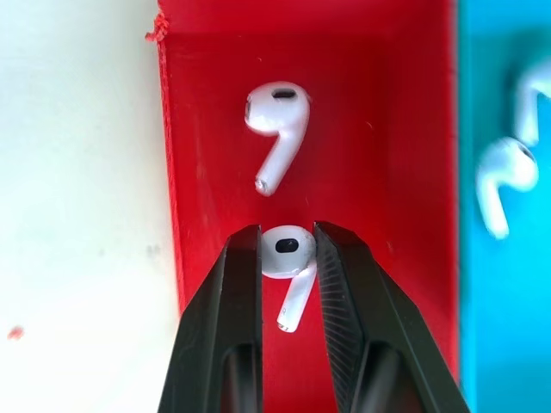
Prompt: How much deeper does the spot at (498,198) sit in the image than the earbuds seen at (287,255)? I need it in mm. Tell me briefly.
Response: Looks like 38 mm.

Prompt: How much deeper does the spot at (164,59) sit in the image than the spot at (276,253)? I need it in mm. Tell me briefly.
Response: Looks like 22 mm.

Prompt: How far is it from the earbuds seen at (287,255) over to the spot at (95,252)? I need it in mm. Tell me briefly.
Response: I'd say 78 mm.

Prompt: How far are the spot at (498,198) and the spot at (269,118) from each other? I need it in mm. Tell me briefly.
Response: Best guess: 98 mm.

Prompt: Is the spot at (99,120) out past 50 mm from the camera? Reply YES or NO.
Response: YES.

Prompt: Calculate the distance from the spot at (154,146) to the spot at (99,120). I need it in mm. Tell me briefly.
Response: I get 22 mm.

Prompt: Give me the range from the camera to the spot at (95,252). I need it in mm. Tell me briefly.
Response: The spot at (95,252) sits about 129 mm away.

